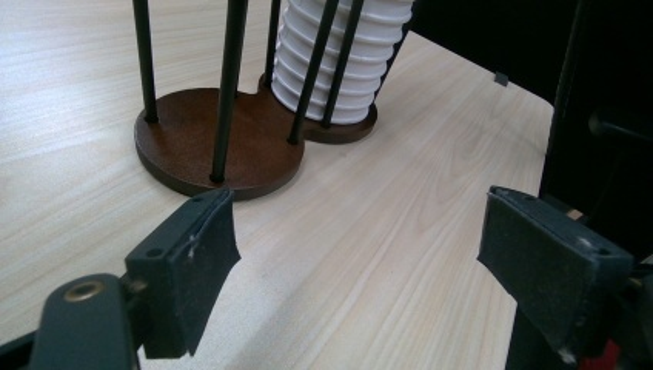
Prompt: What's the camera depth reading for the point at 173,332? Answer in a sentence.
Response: Measured from the camera, the point at 173,332 is 6.7 centimeters away.

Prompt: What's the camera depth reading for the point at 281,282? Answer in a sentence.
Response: Measured from the camera, the point at 281,282 is 17.1 centimeters away.

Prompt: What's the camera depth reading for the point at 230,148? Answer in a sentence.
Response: Measured from the camera, the point at 230,148 is 21.3 centimeters away.

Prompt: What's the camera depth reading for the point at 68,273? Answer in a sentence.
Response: Measured from the camera, the point at 68,273 is 14.4 centimeters away.

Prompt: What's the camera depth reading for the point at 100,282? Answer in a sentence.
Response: Measured from the camera, the point at 100,282 is 6.2 centimeters away.

